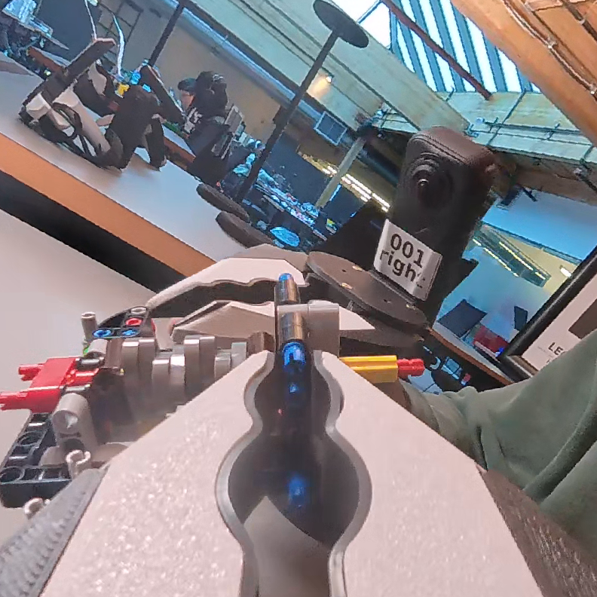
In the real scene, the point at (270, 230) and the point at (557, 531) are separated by 505.9 centimetres, point to point.
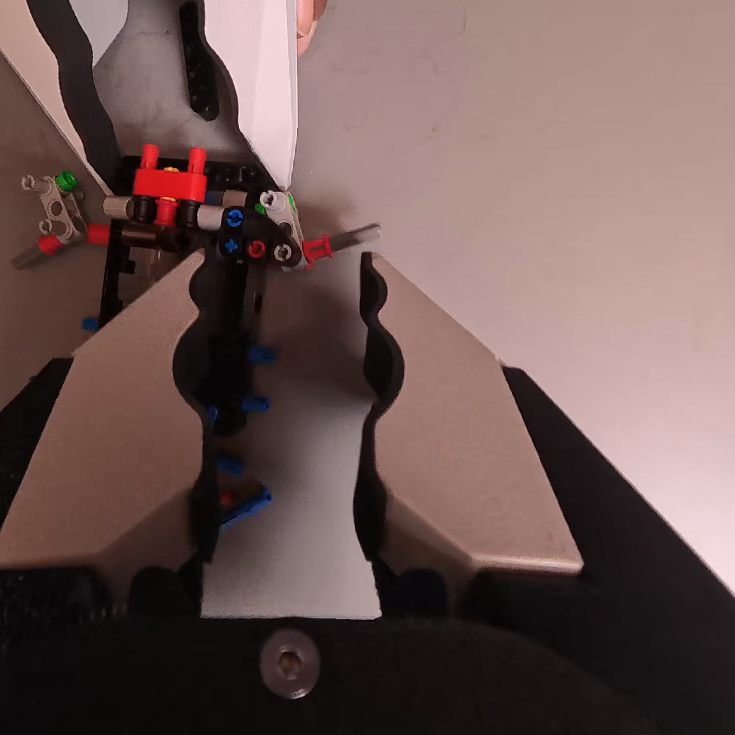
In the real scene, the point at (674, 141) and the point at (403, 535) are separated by 14.1 centimetres, point to point.
